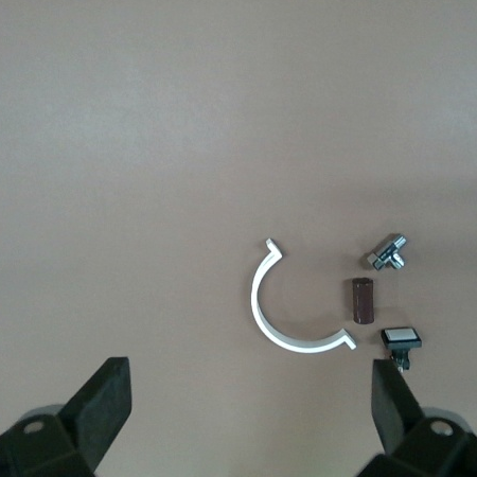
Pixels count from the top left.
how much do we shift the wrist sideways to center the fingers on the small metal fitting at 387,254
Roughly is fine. About 163 millimeters to the right.
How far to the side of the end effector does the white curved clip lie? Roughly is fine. Close to 38 millimeters to the right.
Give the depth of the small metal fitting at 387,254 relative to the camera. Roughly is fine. I'd estimate 569 millimeters.
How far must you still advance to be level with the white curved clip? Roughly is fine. I'd say 423 millimeters.
